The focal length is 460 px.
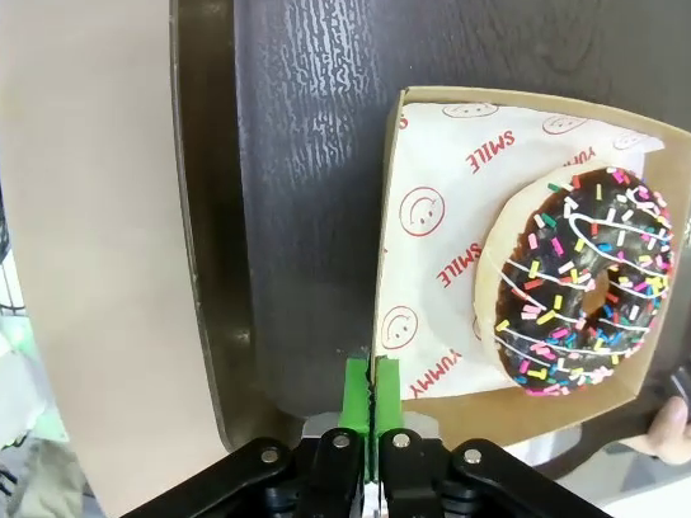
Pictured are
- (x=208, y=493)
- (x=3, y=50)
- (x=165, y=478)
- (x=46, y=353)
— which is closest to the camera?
(x=208, y=493)

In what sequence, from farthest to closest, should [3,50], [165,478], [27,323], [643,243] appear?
[27,323], [165,478], [3,50], [643,243]

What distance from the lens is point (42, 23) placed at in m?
0.334

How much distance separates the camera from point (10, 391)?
541mm

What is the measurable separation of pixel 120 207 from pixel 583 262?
1.280 ft

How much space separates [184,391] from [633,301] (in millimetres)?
438

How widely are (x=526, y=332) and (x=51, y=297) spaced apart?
1.525ft

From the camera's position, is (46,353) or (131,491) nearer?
(46,353)

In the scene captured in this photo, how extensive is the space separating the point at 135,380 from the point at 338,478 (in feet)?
1.443

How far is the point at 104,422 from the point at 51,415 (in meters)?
0.275

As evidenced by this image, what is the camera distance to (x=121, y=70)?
35.6cm

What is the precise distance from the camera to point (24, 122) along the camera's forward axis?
1.192ft

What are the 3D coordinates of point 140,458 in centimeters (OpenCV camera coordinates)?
(-25.4, 24.7, 49.4)

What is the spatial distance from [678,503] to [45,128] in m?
1.096

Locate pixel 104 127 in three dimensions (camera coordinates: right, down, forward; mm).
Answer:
(-221, -120, 372)

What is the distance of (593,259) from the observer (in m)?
0.145

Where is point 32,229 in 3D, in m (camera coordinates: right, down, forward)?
(-0.323, -0.031, 0.398)

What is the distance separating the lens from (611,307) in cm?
15.3

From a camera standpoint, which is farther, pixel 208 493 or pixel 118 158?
pixel 118 158

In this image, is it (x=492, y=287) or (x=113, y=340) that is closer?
(x=492, y=287)

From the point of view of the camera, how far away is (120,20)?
34.1cm

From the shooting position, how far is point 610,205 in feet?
0.472

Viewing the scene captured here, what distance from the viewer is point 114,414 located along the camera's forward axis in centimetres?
47.1
